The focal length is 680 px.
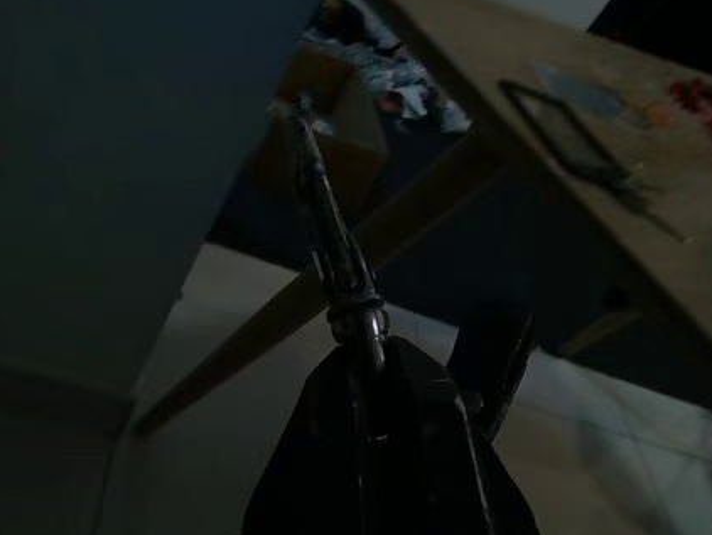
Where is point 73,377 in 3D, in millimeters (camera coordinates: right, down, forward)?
(-362, 141, 840)

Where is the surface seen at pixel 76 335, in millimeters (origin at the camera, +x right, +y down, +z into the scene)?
(-335, 81, 790)

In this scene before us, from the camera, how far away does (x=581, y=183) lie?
16.64 inches

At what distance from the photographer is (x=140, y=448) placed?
924 mm

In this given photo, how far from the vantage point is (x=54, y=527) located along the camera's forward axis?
0.804 meters

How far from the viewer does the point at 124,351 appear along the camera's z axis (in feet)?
2.678

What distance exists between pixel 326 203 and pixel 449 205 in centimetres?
42.5

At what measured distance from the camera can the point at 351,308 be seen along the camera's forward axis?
0.101m

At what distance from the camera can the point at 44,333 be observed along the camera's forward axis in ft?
2.571

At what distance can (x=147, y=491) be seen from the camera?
0.884 meters

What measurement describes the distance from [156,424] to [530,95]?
66.0 cm

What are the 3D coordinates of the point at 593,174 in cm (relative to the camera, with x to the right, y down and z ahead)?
(14.9, -5.8, 43.5)

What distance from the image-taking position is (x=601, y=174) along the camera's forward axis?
444mm

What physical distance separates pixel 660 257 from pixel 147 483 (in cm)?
73.9

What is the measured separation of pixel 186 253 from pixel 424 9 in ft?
1.189

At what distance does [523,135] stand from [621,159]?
0.103 m

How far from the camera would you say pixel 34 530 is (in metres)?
0.791

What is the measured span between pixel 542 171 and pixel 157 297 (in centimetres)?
49.4
